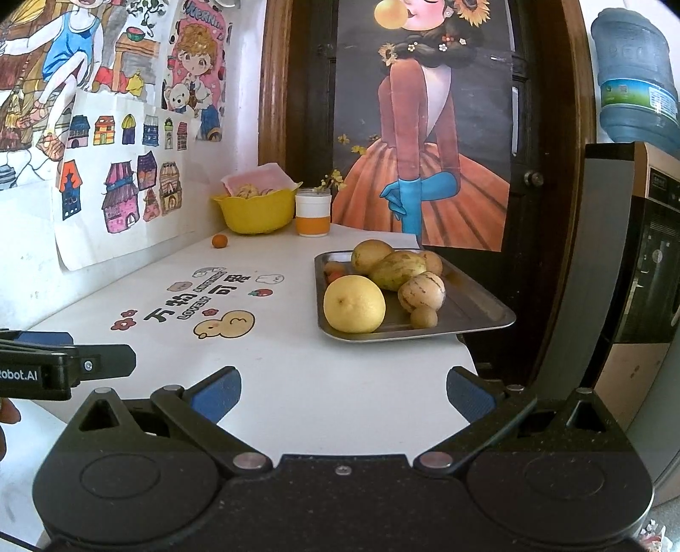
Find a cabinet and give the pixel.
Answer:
(638, 263)

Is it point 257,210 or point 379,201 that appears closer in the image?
point 257,210

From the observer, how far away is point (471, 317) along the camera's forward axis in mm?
327

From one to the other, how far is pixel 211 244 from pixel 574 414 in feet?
2.207

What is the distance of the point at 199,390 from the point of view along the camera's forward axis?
0.092 meters

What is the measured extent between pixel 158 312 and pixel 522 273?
1093mm

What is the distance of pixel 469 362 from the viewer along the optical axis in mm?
256

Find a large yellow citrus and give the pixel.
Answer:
(354, 304)

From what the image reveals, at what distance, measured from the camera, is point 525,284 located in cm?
100.9

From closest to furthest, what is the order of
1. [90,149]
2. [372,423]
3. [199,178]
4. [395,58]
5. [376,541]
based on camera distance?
1. [376,541]
2. [372,423]
3. [90,149]
4. [199,178]
5. [395,58]

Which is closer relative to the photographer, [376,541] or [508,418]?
[376,541]

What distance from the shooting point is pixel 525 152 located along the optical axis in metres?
0.863

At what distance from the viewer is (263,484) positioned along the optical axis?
0.160 feet

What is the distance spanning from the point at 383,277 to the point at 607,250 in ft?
2.027

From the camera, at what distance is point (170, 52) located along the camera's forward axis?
40.9cm

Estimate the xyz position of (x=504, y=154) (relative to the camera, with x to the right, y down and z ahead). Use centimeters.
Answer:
(52.9, -45.8, 87.9)

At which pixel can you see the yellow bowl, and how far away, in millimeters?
(257, 212), 655 millimeters

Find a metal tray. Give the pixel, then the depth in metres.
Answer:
(476,306), 0.352 metres

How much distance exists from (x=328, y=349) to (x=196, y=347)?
122mm

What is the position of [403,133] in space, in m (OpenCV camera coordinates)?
(0.191, -0.508, 0.904)

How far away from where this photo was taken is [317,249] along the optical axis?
1.997ft

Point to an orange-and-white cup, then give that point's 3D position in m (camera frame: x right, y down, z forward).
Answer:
(313,212), at (-0.067, -0.176, 0.677)
